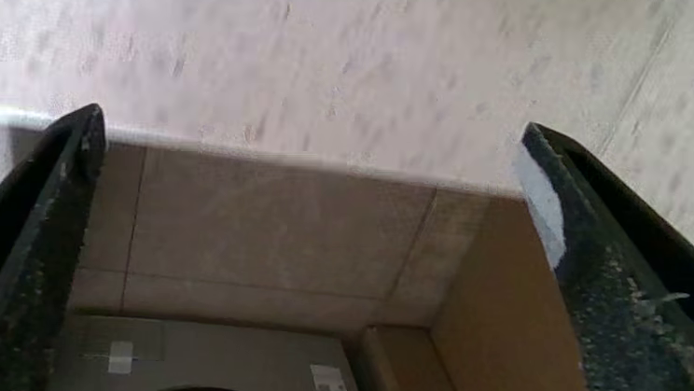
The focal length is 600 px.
Of the point at (319,34) and the point at (138,207), the camera is farther from the point at (138,207).
